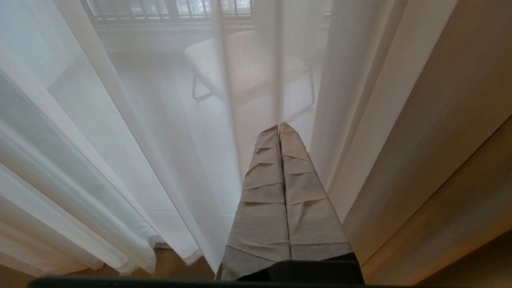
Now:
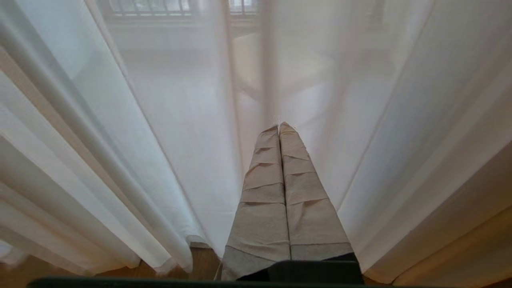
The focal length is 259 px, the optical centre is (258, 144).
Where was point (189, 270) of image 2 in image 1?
[151, 270]
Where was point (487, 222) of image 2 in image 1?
[406, 225]
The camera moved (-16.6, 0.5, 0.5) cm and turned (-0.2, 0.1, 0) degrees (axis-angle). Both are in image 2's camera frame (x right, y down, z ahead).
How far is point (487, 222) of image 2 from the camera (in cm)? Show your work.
Match in image 1: (406, 225)
Lens distortion: small
Without the rotation = (406, 225) rotated by (0.2, -0.1, 0) degrees = (405, 224)
Shift in x = 405 - 487 = -82 px
Pixels from centre = 405 - 258 = 147 px
Depth = (focal length · move right - pixels from centre · move ahead) / shift = (259 · (-16.6) - 147 · 0.5) / (-82) = (-4299.4 - 73.5) / (-82) = -4372.9 / (-82) = 53.3 cm
